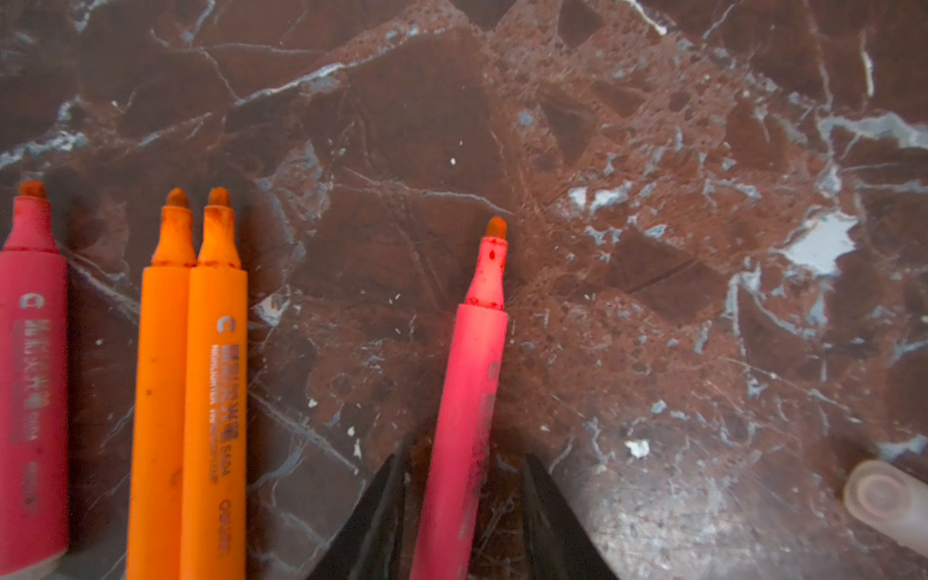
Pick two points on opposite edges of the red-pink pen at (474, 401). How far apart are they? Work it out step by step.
Real size ~ 1.4 cm
Opposite edges: (442, 396), (493, 405)
Size in pixels = sqrt((493 - 442)**2 + (405 - 396)**2) = 52 px
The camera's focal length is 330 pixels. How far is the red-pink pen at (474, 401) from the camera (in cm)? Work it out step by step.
Distance = focal length * real size / size in pixels = 330 * 1.4 / 52 = 8.9 cm
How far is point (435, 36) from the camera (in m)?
0.114
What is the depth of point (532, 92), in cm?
10.9
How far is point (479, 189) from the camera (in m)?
0.107
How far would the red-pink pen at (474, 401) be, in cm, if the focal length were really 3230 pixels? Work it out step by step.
Distance = focal length * real size / size in pixels = 3230 * 1.4 / 52 = 87.0 cm
